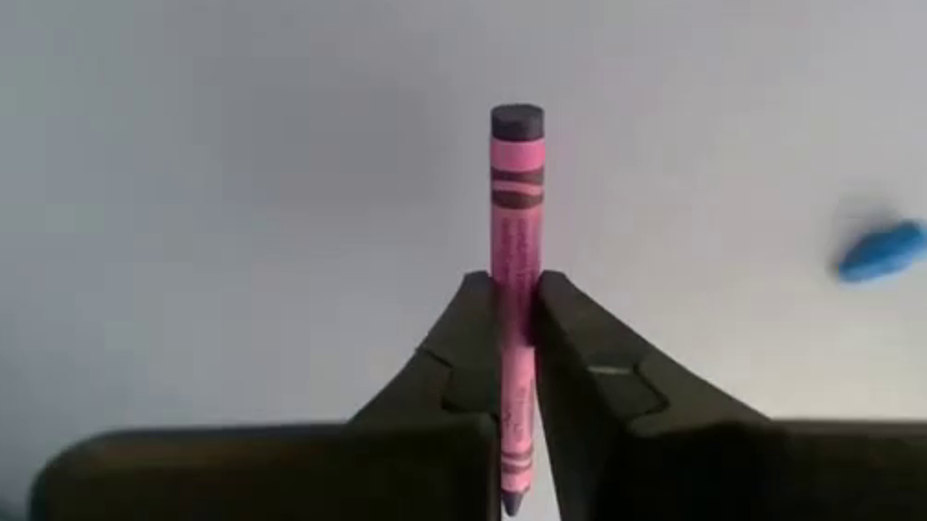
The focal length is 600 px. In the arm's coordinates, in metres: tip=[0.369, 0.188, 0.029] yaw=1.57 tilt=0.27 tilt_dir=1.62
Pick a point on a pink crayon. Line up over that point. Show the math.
Pink crayon: pixel (514, 230)
Spot straight below the gripper: (464, 240)
Error right in the picture: about -0.004 m
Error up in the picture: about 0.019 m
Picture right, in the arm's axes = (cos(yaw), sin(yaw)) = (cos(1.57), sin(1.57)) = (0.001, 1.000)
Picture up, in the arm's axes = (-sin(yaw), cos(yaw)) = (-1.000, 0.001)
Move = error right * picture right + error up * picture up = -0.004 * (0.001, 1.000) + 0.019 * (-1.000, 0.001) = (-0.019, -0.004) m
Target = tip + move = (0.369, 0.188) + (-0.019, -0.004) = (0.350, 0.184) m
Distance to move = sqrt((-0.019)^2 + (-0.004)^2) = 0.019 m
Lined up to begin with (within 0.02 m)? 0.019 < 0.02, so yes
